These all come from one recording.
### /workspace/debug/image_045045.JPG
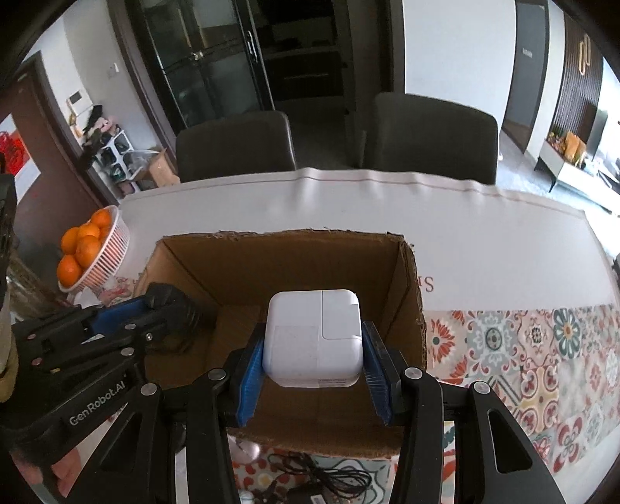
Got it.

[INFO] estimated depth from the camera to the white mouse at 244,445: 19.9 cm
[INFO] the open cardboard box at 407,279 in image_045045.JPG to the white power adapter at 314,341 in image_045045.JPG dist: 9.3 cm
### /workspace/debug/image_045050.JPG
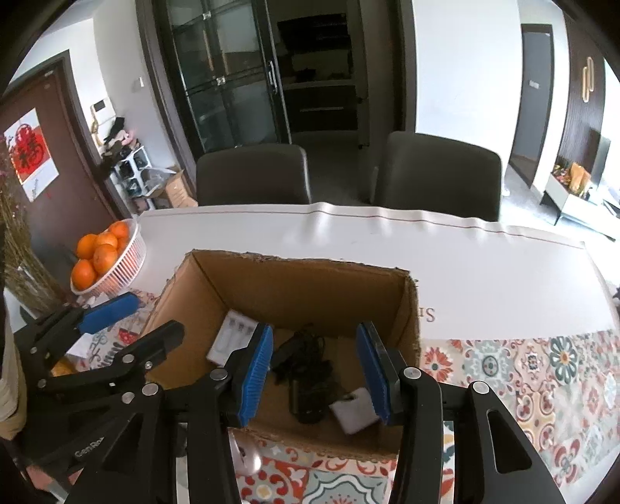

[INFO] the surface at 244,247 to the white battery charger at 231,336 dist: 22.3 cm
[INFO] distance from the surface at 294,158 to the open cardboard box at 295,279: 41.0 cm
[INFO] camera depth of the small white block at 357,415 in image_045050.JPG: 22.1 cm
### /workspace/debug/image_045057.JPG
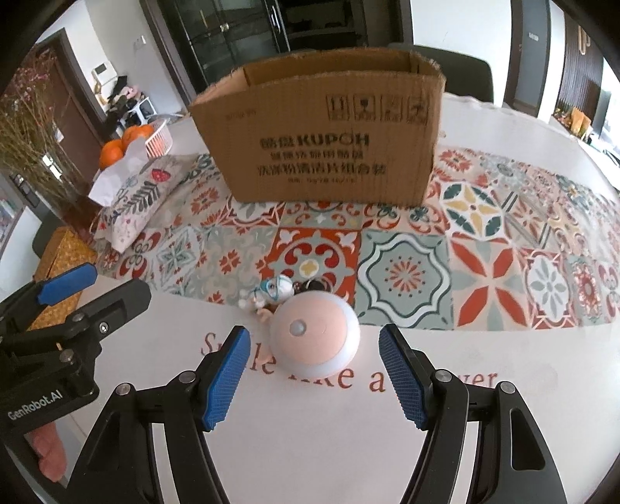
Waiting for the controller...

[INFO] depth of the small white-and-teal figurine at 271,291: 20.0 cm
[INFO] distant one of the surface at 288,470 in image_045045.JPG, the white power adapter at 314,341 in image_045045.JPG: The surface at 288,470 in image_045045.JPG
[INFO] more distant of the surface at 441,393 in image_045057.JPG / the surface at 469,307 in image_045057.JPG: The surface at 469,307 in image_045057.JPG
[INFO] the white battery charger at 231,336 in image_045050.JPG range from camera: 28.9 cm
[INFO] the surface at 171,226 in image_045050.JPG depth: 57.2 cm
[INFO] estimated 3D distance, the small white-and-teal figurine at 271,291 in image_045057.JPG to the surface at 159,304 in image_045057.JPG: 16.2 cm
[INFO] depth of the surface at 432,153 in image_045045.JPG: 52.6 cm
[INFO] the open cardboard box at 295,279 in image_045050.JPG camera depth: 22.7 cm
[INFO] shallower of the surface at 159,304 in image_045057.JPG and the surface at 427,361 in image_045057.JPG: The surface at 427,361 in image_045057.JPG
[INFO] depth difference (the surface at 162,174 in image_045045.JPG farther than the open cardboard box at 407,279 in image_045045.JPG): 124.0 cm
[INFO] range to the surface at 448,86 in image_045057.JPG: 49.7 cm
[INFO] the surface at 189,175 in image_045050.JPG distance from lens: 152.3 cm
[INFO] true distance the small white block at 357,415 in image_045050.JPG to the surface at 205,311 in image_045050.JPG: 21.9 cm
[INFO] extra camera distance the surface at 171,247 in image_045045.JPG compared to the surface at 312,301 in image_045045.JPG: 10.7 cm
